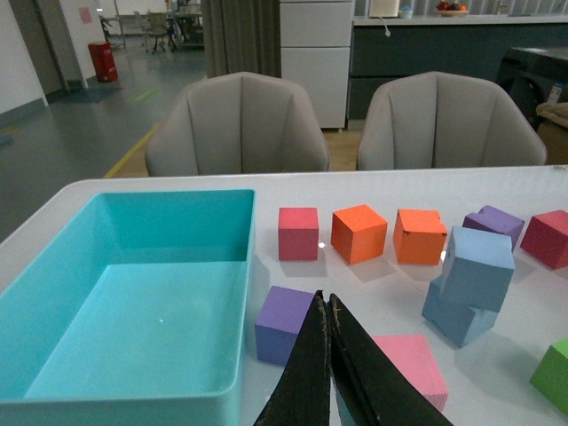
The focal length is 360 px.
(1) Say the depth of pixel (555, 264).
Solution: About 19.8 inches from the camera.
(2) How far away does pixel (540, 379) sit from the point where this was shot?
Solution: Approximately 13.8 inches.
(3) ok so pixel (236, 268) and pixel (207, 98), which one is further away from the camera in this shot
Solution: Pixel (207, 98) is the farther one.
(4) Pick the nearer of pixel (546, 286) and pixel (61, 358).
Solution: That would be pixel (61, 358).
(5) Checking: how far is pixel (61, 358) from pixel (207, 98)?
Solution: Roughly 28.8 inches.
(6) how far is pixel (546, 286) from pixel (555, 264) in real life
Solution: About 1.8 inches, straight-line.
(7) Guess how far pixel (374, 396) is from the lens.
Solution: 2.5 inches from the camera.
